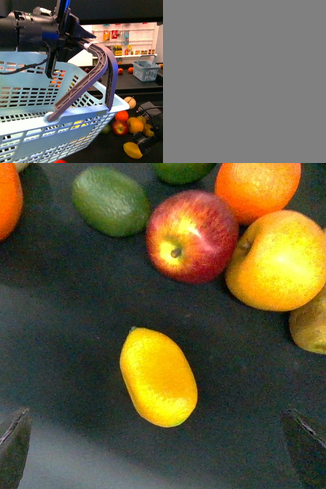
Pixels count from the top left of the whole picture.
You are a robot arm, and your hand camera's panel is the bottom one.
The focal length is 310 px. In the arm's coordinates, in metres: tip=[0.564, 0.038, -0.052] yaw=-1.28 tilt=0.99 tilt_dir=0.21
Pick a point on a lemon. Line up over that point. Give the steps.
Lemon: at (158, 379)
Going straight down, the gripper lands at: (113, 467)
Offset right in the picture ≈ 0.025 m
Offset up in the picture ≈ 0.053 m
Picture right, in the arm's axes = (cos(yaw), sin(yaw)) = (cos(-1.28), sin(-1.28)) = (0.287, -0.958)
Picture up, in the arm's axes = (-sin(yaw), cos(yaw)) = (0.958, 0.287)
Move = offset right × picture right + offset up × picture up = 0.025 × (0.287, -0.958) + 0.053 × (0.958, 0.287) = (0.058, -0.009) m
Target = tip + move = (0.564, 0.038) + (0.058, -0.009) = (0.622, 0.029) m
Length of the move = √(0.058² + (-0.009)²) = 0.059 m
Lined up before the move (within 0.02 m)? 0.059 ≥ 0.02, so no
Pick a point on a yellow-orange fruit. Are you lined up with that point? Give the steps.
Yellow-orange fruit: at (278, 258)
Going straight down, the gripper lands at: (113, 467)
Offset right in the picture ≈ 0.113 m
Offset up in the picture ≈ 0.140 m
Picture right, in the arm's axes = (cos(yaw), sin(yaw)) = (cos(-1.28), sin(-1.28)) = (0.287, -0.958)
Picture up, in the arm's axes = (-sin(yaw), cos(yaw)) = (0.958, 0.287)
Move = offset right × picture right + offset up × picture up = 0.113 × (0.287, -0.958) + 0.140 × (0.958, 0.287) = (0.167, -0.068) m
Target = tip + move = (0.564, 0.038) + (0.167, -0.068) = (0.731, -0.030) m
Length of the move = √(0.167² + (-0.068)²) = 0.180 m
Lined up (within 0.02 m)? 0.180 ≥ 0.02, so no
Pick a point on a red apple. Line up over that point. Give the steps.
Red apple: at (191, 236)
Going straight down, the gripper lands at: (113, 467)
Offset right in the picture ≈ 0.050 m
Offset up in the picture ≈ 0.164 m
Picture right, in the arm's axes = (cos(yaw), sin(yaw)) = (cos(-1.28), sin(-1.28)) = (0.287, -0.958)
Picture up, in the arm's axes = (-sin(yaw), cos(yaw)) = (0.958, 0.287)
Move = offset right × picture right + offset up × picture up = 0.050 × (0.287, -0.958) + 0.164 × (0.958, 0.287) = (0.171, -0.001) m
Target = tip + move = (0.564, 0.038) + (0.171, -0.001) = (0.735, 0.037) m
Length of the move = √(0.171² + (-0.001)²) = 0.171 m
Lined up before the move (within 0.02 m)? 0.171 ≥ 0.02, so no
